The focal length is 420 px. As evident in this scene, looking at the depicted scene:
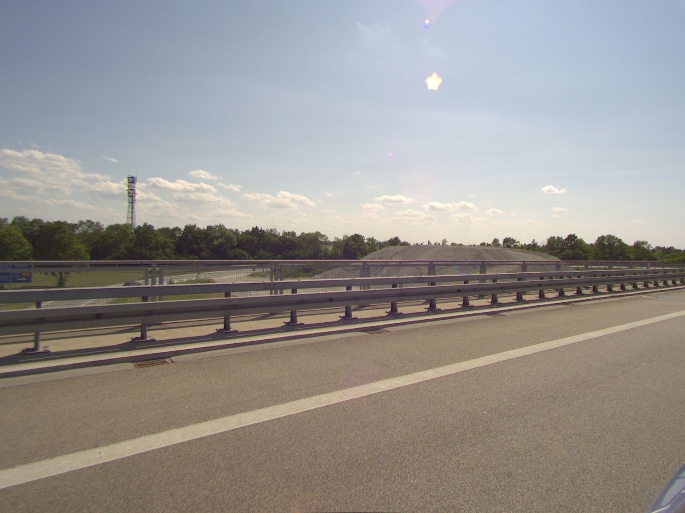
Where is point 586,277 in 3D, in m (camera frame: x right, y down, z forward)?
(8.71, 0.71, 14.85)

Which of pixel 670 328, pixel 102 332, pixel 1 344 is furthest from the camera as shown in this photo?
pixel 670 328

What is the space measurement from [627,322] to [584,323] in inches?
41.9

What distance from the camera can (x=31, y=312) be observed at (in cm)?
569

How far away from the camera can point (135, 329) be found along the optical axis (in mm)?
7278

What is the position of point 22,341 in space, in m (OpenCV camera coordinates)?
(-4.62, 1.18, 6.35)

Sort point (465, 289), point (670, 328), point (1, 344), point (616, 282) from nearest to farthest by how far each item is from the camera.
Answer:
point (1, 344) → point (670, 328) → point (465, 289) → point (616, 282)

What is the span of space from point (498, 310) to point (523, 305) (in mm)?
1415

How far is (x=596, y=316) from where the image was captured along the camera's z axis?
33.2ft

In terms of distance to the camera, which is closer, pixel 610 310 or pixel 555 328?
pixel 555 328

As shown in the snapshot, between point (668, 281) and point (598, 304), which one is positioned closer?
point (598, 304)

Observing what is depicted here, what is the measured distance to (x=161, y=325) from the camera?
7.66 m

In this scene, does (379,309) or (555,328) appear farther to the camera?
(379,309)

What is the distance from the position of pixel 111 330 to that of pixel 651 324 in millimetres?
10652

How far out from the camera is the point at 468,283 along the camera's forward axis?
1091cm

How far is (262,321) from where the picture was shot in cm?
827

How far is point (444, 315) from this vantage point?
967 cm

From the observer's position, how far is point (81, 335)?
6832mm

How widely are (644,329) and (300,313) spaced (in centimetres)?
700

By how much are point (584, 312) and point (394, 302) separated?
512 centimetres

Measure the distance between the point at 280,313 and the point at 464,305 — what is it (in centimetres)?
508

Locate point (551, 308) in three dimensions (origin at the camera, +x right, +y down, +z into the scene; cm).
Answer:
(589, 140, 1178)

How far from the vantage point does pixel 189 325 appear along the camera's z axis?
7.73m
